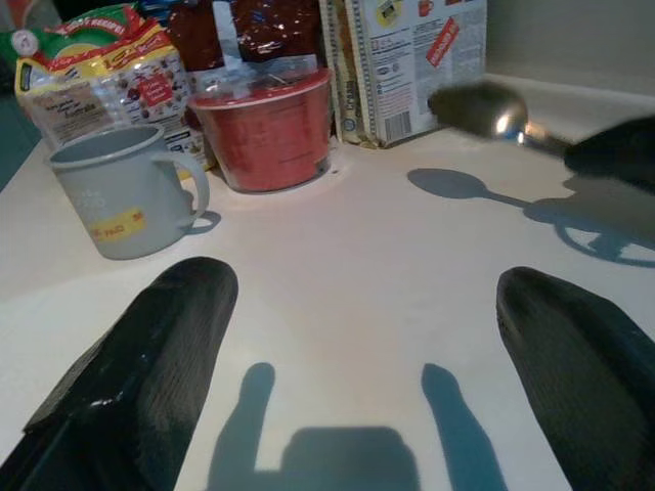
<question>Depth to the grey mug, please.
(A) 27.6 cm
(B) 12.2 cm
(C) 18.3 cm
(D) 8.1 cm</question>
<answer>(A)</answer>
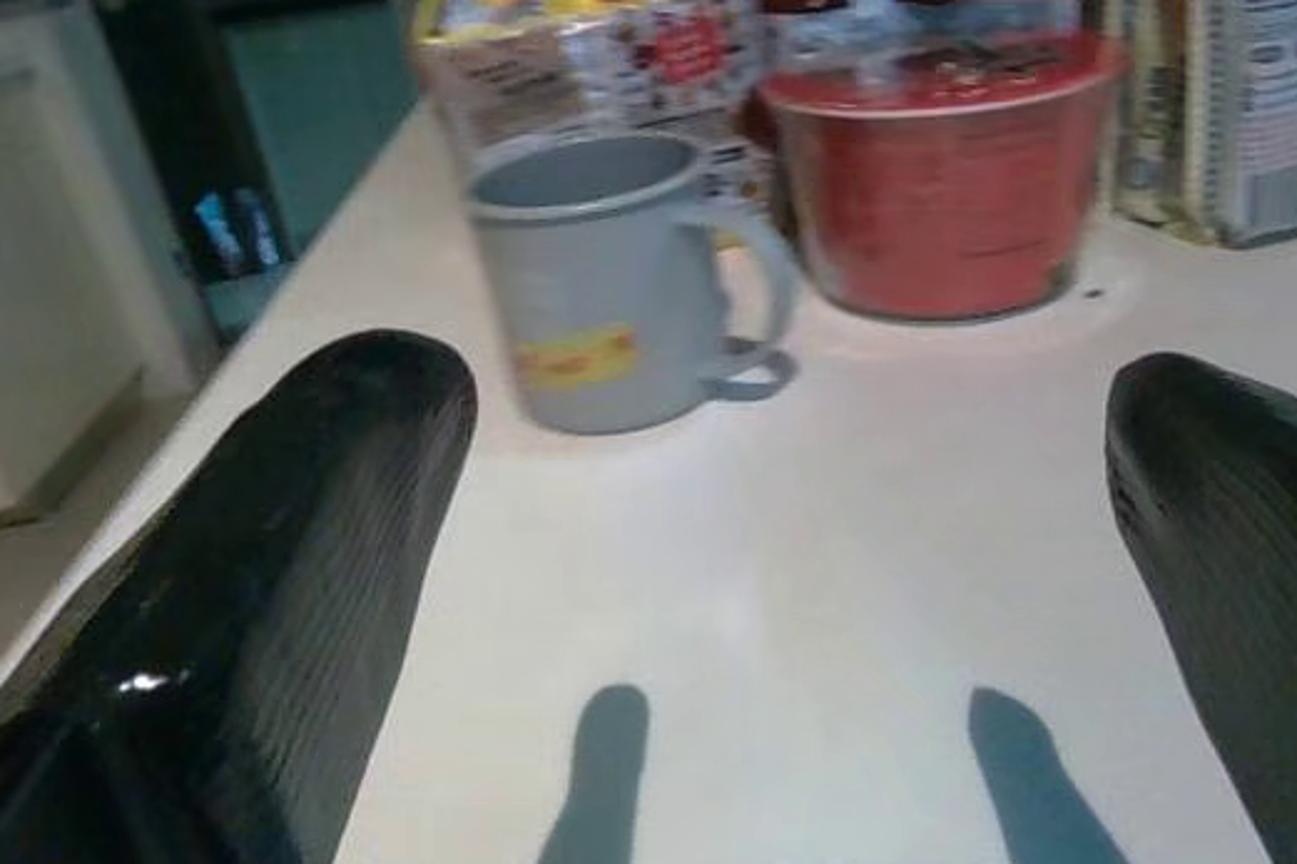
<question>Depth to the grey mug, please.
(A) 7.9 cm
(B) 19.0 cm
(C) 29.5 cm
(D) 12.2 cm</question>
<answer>(C)</answer>
